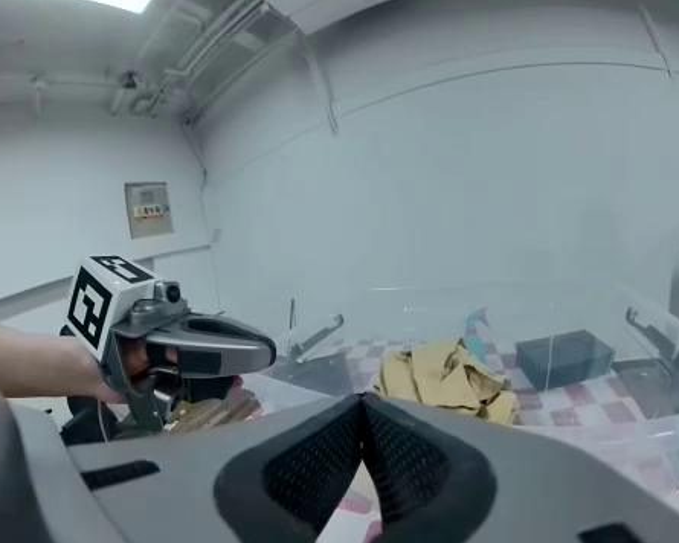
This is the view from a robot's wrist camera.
1. So how much further back is the surface at (310, 211) than the yellow garment at pixel (456, 380), then? Round it.
Close to 5 ft.
2. Checking: how far is the surface at (240, 205) from my camera right now? Round it.
Roughly 7 ft from the viewpoint.
3. What's the camera depth reading for the surface at (420, 70)? Round it.
4 ft.
